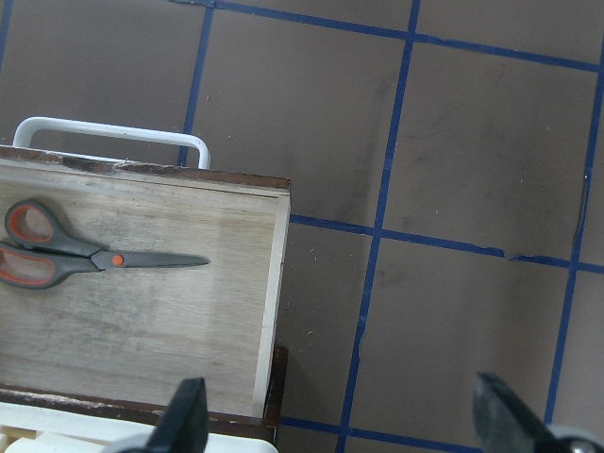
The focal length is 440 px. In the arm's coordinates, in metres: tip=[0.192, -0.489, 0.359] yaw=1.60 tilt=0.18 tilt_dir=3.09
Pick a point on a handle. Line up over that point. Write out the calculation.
Handle: at (32, 226)
Where the gripper would land: (313, 299)
Offset right in the image ≈ -0.260 m
Offset up in the image ≈ 0.085 m
Image right, in the arm's axes = (cos(yaw), sin(yaw)) = (cos(1.60), sin(1.60)) = (-0.029, 1.000)
Image up, in the arm's axes = (-sin(yaw), cos(yaw)) = (-1.000, -0.029)
Move = offset right · image right + offset up · image up = -0.260 · (-0.029, 1.000) + 0.085 · (-1.000, -0.029) = (-0.077, -0.262) m
New position = tip + move = (0.192, -0.489) + (-0.077, -0.262) = (0.115, -0.751) m
Length of the move = √((-0.077)² + (-0.262)²) = 0.273 m
Lined up before moving (within 0.02 m)? 0.273 ≥ 0.02, so no
